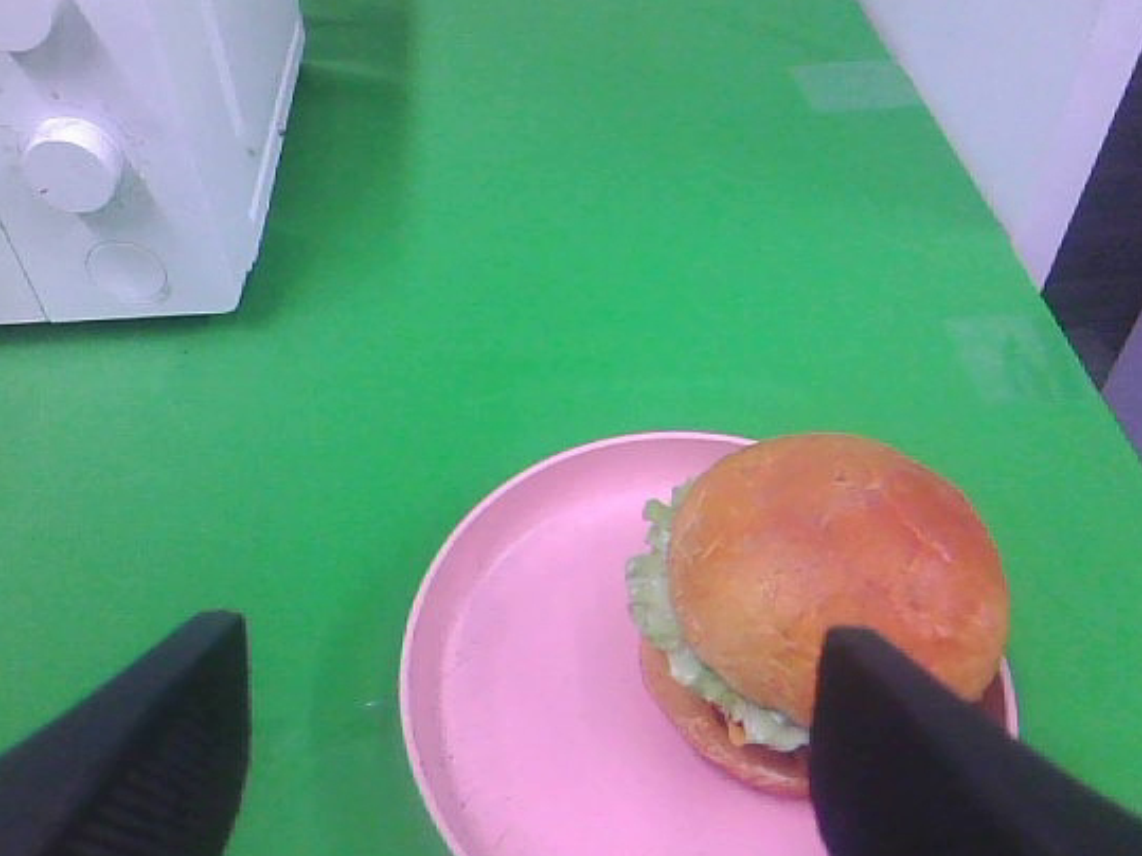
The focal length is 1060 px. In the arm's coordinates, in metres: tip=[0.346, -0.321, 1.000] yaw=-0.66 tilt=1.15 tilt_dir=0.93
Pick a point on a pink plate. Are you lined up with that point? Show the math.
Pink plate: pixel (522, 734)
Spot straight below the gripper: below the picture
Offset right in the picture ≈ -0.010 m
Offset up in the picture ≈ 0.124 m
Picture right, in the arm's axes = (cos(yaw), sin(yaw)) = (cos(-0.66), sin(-0.66)) = (0.790, -0.613)
Picture up, in the arm's axes = (-sin(yaw), cos(yaw)) = (0.613, 0.790)
Move = offset right * picture right + offset up * picture up = -0.010 * (0.790, -0.613) + 0.124 * (0.613, 0.790) = (0.068, 0.104) m
New position = tip + move = (0.346, -0.321) + (0.068, 0.104) = (0.414, -0.217) m
Distance to move = sqrt(0.068^2 + 0.104^2) = 0.124 m
Lined up (within 0.02 m)? 0.124 >= 0.02, so no
